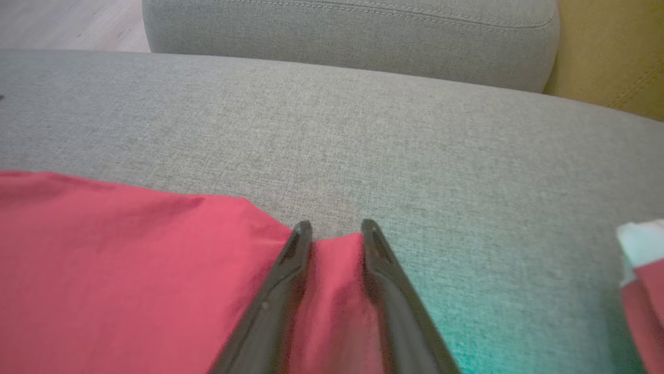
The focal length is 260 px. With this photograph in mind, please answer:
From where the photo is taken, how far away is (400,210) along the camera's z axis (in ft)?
0.372

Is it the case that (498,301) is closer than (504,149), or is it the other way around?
(498,301)

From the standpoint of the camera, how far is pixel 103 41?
0.817 metres

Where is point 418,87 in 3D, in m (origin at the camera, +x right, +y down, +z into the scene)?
(0.060, -0.083, 0.176)

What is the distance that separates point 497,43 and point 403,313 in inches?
12.90

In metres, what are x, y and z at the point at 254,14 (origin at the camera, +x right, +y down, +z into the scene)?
(-0.091, -0.225, 0.292)

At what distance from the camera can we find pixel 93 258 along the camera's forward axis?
10.1cm

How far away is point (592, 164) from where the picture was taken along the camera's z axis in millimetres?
134

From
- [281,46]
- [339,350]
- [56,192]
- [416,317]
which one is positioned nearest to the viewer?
[416,317]

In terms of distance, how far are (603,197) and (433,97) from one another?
0.106m

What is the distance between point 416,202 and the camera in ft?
0.379

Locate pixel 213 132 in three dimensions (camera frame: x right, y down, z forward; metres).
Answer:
(-0.064, -0.040, 0.137)

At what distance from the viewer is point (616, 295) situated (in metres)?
0.096

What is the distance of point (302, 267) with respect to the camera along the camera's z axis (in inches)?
3.30

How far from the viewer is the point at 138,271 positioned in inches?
3.92

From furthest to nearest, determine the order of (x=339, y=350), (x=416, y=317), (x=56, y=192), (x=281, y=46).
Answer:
(x=281, y=46), (x=56, y=192), (x=339, y=350), (x=416, y=317)

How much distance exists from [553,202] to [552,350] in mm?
67

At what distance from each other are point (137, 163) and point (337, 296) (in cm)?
11.6

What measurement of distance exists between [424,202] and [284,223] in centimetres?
6.3

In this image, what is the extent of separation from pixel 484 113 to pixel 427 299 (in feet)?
0.411

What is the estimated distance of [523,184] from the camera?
0.123 meters

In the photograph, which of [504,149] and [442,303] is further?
[504,149]

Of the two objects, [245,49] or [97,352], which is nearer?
[97,352]
